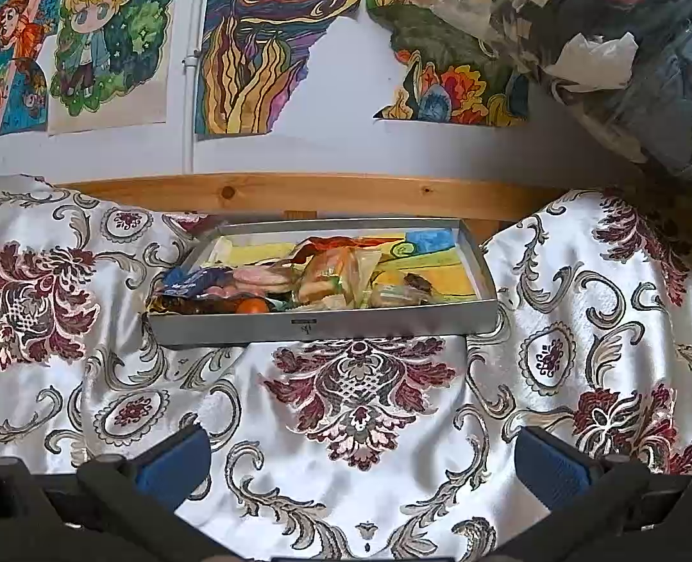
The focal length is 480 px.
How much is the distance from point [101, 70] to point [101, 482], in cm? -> Roughly 85.2 centimetres in a straight line.
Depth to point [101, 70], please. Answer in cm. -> The camera is 70.7 centimetres from point [101, 70].
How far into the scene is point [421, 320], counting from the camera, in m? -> Point [421, 320] sits about 0.437 metres away.
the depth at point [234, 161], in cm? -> It's roughly 73.3 centimetres from the lens.
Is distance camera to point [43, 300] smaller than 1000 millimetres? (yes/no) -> yes
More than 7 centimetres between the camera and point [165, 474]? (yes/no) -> yes
